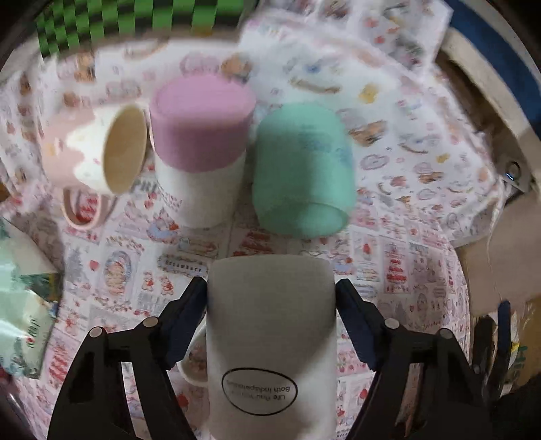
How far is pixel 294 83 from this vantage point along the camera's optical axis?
0.130m

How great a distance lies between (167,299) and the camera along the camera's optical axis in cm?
14.7

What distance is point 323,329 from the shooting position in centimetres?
8.9

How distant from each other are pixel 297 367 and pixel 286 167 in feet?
0.386

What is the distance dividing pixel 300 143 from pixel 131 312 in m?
0.186

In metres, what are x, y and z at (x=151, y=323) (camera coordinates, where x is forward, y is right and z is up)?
(0.070, -0.049, -0.040)

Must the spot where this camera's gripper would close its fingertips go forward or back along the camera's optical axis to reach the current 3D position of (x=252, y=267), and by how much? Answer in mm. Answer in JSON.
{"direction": "back", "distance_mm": 34}

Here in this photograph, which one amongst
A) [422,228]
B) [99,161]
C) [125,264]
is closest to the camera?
[99,161]

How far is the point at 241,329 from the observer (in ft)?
0.278

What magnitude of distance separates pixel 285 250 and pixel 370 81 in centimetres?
16.6

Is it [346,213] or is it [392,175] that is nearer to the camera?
[346,213]

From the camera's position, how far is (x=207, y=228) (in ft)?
0.592

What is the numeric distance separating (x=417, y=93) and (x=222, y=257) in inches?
8.94

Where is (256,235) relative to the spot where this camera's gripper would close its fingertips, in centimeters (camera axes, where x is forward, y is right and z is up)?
(6.0, -1.2, 2.6)

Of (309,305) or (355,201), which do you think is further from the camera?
(355,201)

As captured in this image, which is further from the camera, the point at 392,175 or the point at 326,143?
the point at 392,175

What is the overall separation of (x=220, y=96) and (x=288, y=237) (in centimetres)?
13.7

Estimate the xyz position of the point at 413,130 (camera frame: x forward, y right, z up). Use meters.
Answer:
(0.152, 0.141, 0.093)

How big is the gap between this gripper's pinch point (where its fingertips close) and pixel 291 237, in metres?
0.074

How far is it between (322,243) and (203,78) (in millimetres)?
181

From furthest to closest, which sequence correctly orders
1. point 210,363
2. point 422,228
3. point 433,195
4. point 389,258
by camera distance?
point 422,228 > point 433,195 > point 389,258 > point 210,363

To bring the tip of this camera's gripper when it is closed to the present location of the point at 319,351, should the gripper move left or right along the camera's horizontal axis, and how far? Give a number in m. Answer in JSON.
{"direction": "right", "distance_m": 0.024}

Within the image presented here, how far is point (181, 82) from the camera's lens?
10.1 cm

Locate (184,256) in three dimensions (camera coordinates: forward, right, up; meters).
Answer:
(0.165, -0.072, -0.026)

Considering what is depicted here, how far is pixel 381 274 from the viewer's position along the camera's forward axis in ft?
0.699

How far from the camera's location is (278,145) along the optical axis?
5.65 inches

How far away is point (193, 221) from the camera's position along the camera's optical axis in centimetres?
16.6
